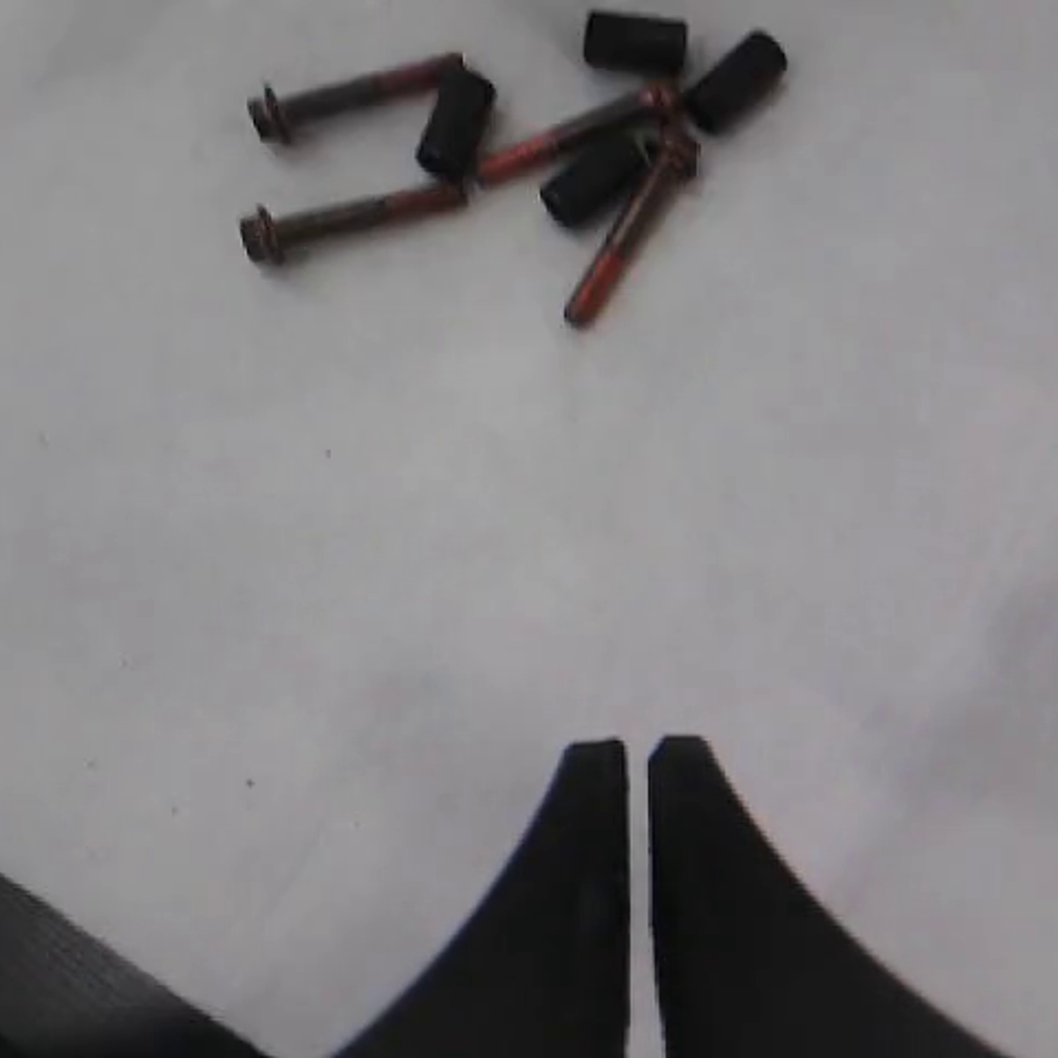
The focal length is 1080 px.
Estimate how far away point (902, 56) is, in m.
0.383
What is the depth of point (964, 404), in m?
0.354
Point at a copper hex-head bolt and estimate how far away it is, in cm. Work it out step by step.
Pixel: (679, 153)
Edge pixels: (581, 327), (689, 135)
Span in the image = √((689 - 581)² + (327 - 135)²) = 220 px
True span ≈ 7.5 cm
Distance = focal length × true span / span in the image = 1080 × 7.5 / 220 = 36.8 cm
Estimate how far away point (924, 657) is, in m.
0.338
